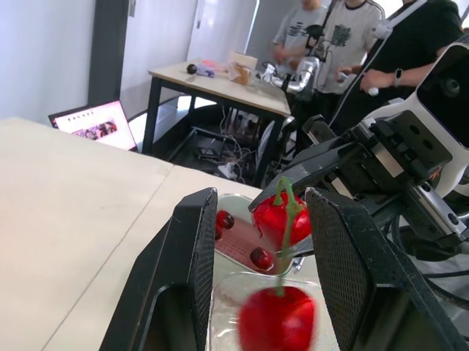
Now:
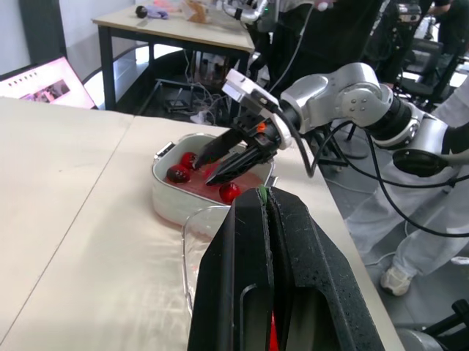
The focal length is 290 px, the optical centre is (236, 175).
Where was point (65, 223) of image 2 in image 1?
[98, 261]
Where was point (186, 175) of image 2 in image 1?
[219, 234]
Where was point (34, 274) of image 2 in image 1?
[63, 309]
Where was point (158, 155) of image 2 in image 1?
hidden
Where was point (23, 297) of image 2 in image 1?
[50, 332]
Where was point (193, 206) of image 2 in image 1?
[224, 268]
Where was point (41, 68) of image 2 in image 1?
[98, 108]
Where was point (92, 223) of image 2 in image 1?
[123, 266]
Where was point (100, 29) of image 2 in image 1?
[154, 80]
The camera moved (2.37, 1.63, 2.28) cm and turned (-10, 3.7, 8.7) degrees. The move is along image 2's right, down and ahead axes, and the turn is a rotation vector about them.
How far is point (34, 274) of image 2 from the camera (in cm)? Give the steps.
Same point in image 1: (63, 309)
Lens distortion: too large to triangulate
Depth ≈ 30.0 cm
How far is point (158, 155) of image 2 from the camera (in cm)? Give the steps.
Same point in image 1: hidden, so can't triangulate
Depth ≈ 36.4 cm
